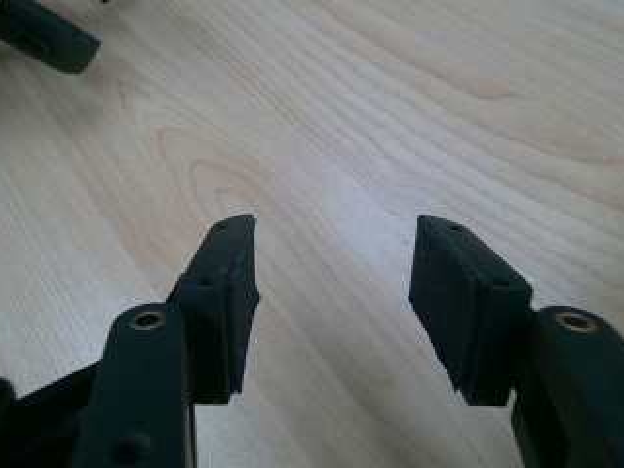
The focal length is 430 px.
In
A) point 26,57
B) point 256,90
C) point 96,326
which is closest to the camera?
point 96,326

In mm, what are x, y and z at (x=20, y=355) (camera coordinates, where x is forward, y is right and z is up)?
(156, -111, -46)

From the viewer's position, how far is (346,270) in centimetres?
16.1

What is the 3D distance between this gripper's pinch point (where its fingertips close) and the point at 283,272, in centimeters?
5.3

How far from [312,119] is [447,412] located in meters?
0.132

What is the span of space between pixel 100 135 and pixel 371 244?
14.4cm

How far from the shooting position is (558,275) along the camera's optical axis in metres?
0.152

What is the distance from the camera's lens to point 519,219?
0.164 meters

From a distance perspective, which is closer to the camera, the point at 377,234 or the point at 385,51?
the point at 377,234

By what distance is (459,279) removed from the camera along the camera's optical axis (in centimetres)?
8.2

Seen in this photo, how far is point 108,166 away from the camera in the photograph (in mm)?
195

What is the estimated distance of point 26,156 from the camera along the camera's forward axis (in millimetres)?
203

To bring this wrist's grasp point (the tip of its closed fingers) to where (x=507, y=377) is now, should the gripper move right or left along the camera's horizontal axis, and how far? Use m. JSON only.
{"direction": "right", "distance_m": 0.031}

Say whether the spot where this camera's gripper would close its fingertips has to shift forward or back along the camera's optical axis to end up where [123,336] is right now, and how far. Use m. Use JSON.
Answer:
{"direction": "back", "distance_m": 0.048}

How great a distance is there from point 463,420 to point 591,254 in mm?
77

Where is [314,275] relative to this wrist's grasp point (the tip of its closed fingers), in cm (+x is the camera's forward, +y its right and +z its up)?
(4.8, -0.4, -0.9)

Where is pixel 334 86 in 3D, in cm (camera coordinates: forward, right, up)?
(20.5, 1.1, 7.1)

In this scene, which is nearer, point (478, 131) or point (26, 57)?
point (478, 131)

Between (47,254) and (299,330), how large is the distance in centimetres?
11.3

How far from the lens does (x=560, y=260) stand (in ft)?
0.508

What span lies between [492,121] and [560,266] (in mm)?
69

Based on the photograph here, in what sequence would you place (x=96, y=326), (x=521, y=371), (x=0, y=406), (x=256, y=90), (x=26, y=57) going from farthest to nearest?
(x=26, y=57)
(x=256, y=90)
(x=96, y=326)
(x=521, y=371)
(x=0, y=406)

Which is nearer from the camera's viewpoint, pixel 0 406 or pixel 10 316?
pixel 0 406

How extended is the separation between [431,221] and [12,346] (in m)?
0.161

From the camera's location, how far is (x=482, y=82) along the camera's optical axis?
196 mm

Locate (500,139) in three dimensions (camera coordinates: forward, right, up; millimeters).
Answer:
(181, 79, 40)

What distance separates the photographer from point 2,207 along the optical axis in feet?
0.623
